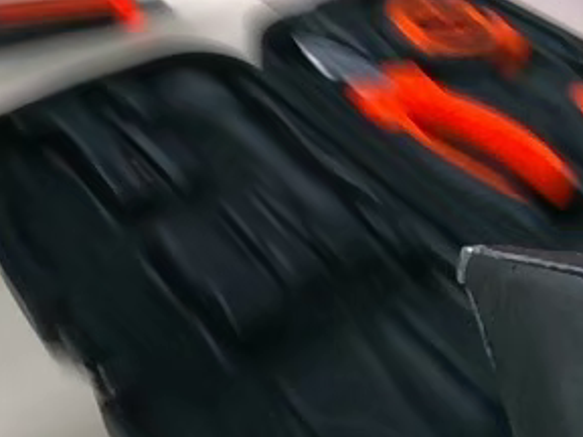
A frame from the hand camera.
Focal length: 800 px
<question>In this picture, how far from the camera is pixel (221, 189)? Give it in centimetres.</question>
<answer>30.0</answer>
<question>Under 50cm from the camera, pixel (96, 237)?</question>
<answer>yes</answer>
<question>Distance of pixel (221, 189) relative to pixel (413, 146)? Give it in centimetres.</question>
<answer>7.7</answer>
